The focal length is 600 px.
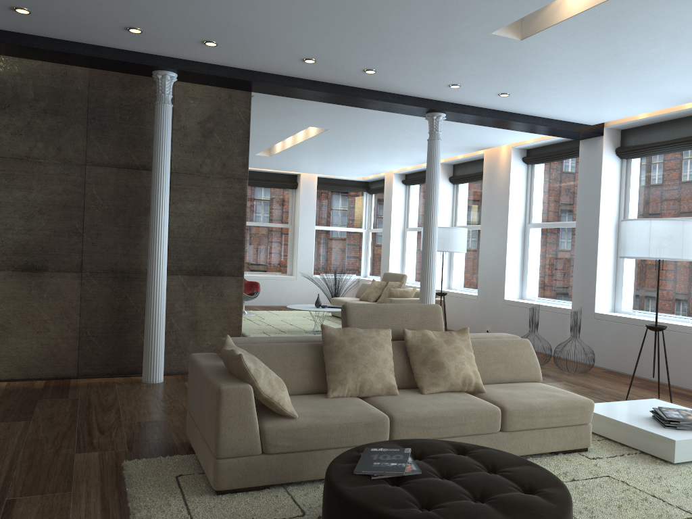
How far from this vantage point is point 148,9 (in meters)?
4.35

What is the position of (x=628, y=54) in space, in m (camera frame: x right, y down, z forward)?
(2.28, -1.66, 4.84)

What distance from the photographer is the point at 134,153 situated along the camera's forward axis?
5747mm

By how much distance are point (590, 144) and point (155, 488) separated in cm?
670

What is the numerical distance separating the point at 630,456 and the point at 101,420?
370 cm

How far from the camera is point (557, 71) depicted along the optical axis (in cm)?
537

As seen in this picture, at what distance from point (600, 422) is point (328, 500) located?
278cm

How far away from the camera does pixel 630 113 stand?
6.76 m

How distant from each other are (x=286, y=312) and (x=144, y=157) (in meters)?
6.60

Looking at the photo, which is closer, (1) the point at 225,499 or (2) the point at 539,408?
(1) the point at 225,499

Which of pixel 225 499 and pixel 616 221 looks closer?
pixel 225 499

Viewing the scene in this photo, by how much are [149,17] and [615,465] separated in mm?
4527

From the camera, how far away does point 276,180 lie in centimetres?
1356

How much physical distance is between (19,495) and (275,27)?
353 centimetres

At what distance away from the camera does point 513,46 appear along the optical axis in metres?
4.77

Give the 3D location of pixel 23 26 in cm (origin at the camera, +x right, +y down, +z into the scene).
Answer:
(-258, -187, 480)

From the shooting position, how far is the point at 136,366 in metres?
5.81

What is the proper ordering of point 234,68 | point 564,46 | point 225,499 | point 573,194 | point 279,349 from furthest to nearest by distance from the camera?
point 573,194, point 234,68, point 564,46, point 279,349, point 225,499

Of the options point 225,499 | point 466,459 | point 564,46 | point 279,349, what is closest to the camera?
point 466,459

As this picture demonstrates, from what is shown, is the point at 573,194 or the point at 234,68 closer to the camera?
the point at 234,68

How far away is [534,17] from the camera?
449 cm

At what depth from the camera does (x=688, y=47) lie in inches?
182

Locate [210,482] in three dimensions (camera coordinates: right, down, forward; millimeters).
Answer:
(-711, 1172, 3146)
